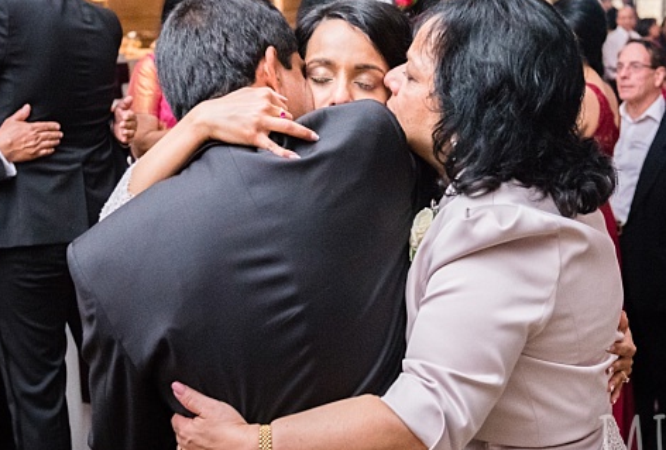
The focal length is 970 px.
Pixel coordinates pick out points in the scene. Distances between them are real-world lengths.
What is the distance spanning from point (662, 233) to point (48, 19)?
203 cm

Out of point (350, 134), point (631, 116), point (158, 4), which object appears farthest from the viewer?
point (158, 4)

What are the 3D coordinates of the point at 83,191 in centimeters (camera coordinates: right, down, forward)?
(-69, -9, 269)

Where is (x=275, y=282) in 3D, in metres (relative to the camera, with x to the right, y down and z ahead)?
(-0.07, 0.07, 1.17)

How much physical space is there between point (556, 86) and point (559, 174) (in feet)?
0.38

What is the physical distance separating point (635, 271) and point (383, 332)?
2127 millimetres

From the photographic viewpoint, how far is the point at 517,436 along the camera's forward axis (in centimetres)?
136

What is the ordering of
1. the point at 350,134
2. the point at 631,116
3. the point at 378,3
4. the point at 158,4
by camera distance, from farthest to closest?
the point at 158,4 > the point at 631,116 > the point at 378,3 > the point at 350,134

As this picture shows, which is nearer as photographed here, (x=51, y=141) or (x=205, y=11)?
(x=205, y=11)

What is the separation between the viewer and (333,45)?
187cm

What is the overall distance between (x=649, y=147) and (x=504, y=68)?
83.5 inches

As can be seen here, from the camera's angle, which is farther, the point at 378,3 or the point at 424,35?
the point at 378,3

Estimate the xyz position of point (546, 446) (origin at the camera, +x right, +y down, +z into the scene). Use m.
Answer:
(0.30, 0.31, 1.37)

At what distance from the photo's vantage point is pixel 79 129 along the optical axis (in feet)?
8.81

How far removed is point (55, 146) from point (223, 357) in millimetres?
1594

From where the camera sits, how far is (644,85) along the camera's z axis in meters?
3.29

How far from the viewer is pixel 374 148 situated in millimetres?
1204

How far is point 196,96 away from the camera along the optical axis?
140cm

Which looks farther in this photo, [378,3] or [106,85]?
[106,85]

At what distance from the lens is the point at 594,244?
1.29 meters

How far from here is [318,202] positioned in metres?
1.17

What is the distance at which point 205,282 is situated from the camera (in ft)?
3.79

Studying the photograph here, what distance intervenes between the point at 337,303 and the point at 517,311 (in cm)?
22
